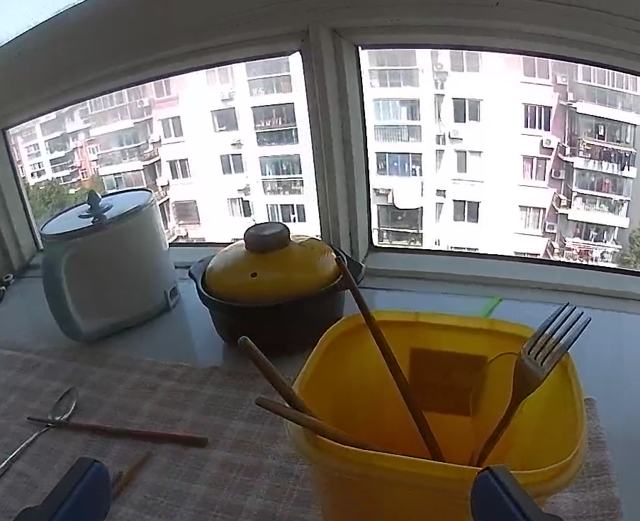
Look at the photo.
[INFO] point column 330, row 378 z distance from camera: 9.3 inches
[INFO] point column 463, row 191 observed depth: 21.9 inches
[INFO] camera range to the fork @ column 539, row 367: 8.3 inches
